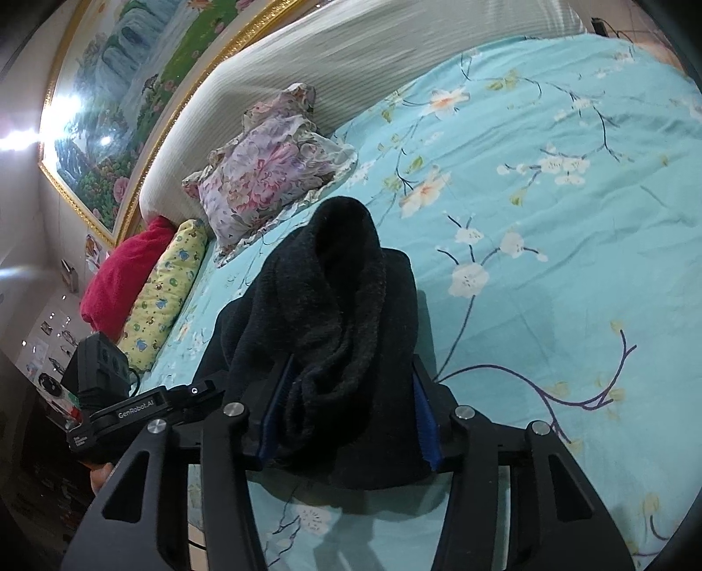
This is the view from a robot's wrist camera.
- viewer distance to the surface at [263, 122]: 48.7 centimeters
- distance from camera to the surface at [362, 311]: 11.5 centimeters
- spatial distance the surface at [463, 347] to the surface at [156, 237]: 95.3 centimeters
